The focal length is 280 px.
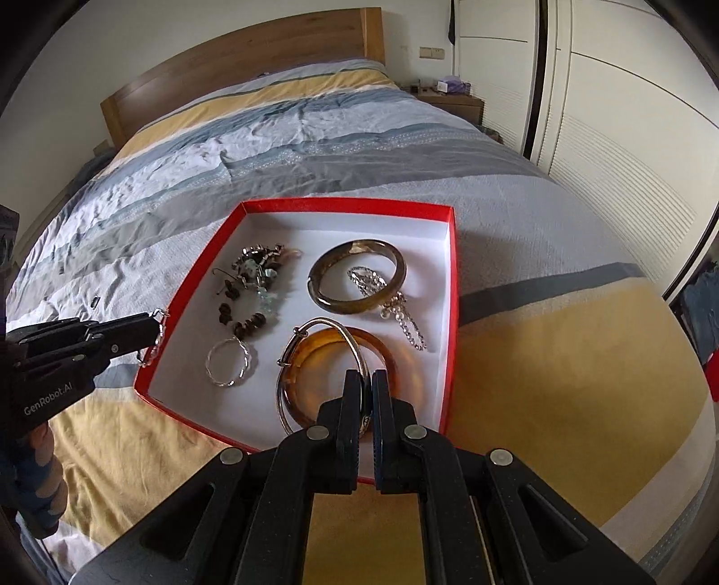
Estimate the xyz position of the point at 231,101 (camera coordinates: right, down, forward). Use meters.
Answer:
(-0.624, -0.948, 0.907)

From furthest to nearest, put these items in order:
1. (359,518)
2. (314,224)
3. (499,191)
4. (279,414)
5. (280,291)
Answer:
(499,191) > (314,224) > (280,291) > (279,414) > (359,518)

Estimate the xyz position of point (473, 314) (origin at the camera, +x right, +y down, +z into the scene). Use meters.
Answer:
(0.078, 0.006, 0.190)

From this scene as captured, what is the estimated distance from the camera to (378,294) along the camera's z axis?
0.189 meters

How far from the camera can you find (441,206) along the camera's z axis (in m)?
0.212

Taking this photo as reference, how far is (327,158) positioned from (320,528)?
1.455 feet

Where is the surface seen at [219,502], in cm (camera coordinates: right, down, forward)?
(-3.5, 4.7, 4.7)

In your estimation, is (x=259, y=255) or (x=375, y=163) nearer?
(x=259, y=255)

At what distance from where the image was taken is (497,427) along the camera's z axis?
0.466 ft

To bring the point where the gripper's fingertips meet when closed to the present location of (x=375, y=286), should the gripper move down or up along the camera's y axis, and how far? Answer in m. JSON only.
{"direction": "up", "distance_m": 0.051}

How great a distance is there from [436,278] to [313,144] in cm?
39.2

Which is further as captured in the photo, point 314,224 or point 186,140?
point 186,140

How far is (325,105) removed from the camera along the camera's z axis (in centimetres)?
71.6

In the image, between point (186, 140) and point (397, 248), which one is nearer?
point (397, 248)

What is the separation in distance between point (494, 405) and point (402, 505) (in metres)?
0.081

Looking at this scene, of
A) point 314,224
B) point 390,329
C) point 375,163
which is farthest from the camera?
point 375,163

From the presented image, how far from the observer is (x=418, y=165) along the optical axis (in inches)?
13.58

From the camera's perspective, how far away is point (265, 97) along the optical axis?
0.915 m

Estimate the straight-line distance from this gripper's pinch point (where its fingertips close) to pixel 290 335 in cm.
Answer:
9.0

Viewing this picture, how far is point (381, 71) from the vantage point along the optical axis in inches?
39.44

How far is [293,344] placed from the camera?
0.175 meters

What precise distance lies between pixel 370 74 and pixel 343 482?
143.2cm

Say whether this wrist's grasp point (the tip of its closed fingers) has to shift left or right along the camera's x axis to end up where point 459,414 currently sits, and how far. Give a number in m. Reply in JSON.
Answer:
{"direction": "right", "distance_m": 0.055}

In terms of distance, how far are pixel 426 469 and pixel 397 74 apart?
194.0 cm

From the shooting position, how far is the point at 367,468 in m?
0.139

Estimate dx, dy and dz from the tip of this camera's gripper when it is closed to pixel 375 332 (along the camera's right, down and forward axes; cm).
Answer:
(0.5, -1.8, 6.2)

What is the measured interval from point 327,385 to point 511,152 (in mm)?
487
